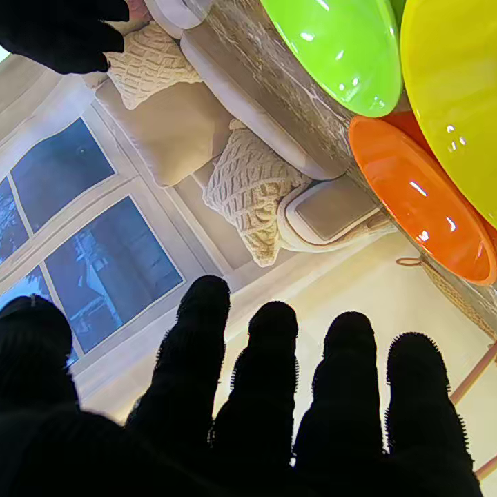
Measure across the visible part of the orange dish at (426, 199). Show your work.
Real size ≈ 13.5 cm
Edges: (367, 118), (490, 284)
Size in the image = √((490 − 367)² + (284 − 118)²) = 207 px
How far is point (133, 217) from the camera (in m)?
0.683
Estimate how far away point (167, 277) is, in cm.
62.5
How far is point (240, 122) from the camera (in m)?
0.716
